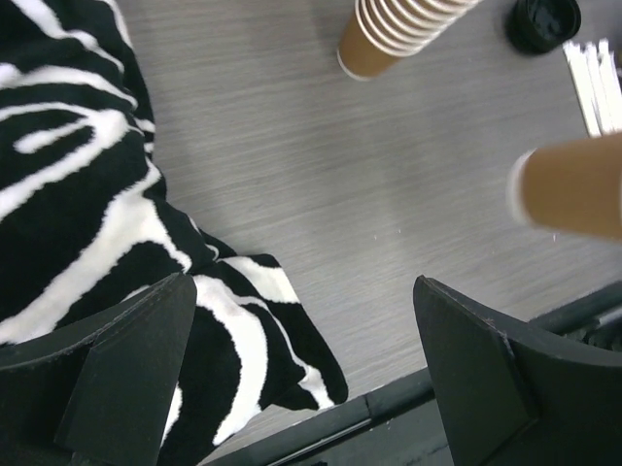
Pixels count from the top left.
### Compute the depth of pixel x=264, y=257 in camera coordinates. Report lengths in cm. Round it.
39 cm

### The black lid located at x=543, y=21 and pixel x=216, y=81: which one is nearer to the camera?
pixel x=216, y=81

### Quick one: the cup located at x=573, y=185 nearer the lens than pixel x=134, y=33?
yes

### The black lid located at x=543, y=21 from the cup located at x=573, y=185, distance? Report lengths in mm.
424 mm

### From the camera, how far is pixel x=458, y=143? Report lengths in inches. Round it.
20 in

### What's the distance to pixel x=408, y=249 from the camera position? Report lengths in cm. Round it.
48 cm

